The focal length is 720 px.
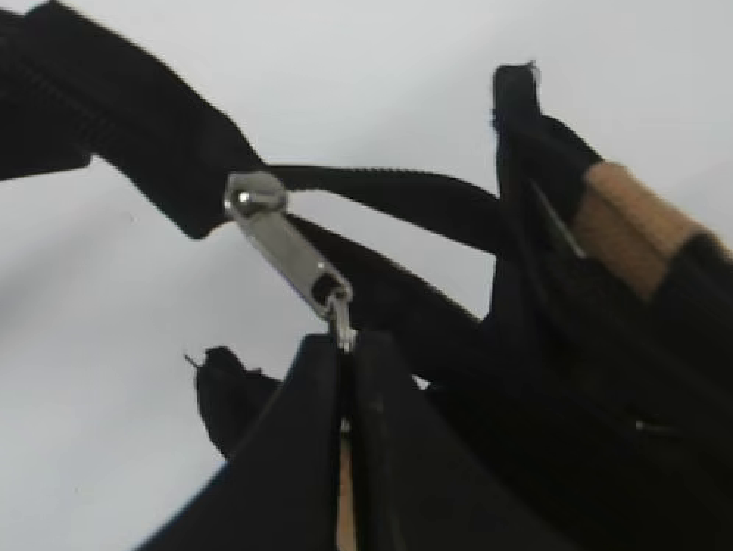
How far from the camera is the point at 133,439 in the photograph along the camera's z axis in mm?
353

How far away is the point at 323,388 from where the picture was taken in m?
0.099

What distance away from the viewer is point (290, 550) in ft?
0.216

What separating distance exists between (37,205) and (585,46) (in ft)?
1.107

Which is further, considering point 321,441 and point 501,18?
point 501,18

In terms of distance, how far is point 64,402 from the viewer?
0.376 m

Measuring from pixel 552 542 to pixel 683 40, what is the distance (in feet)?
1.179

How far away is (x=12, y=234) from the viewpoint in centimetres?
44.4

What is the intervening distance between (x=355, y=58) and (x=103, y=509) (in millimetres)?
279

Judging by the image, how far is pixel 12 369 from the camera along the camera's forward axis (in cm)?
39.8

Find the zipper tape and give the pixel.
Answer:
[383, 190]

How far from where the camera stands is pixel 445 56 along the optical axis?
40.8 cm

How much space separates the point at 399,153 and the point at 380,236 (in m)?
0.048

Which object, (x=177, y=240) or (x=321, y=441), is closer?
(x=321, y=441)

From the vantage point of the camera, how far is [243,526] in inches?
2.75

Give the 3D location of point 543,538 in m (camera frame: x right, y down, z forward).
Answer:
(0.016, 0.024, 0.069)

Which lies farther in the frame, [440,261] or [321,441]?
[440,261]

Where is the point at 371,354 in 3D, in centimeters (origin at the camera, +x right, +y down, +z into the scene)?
(0.1, 1.2, 10.9)
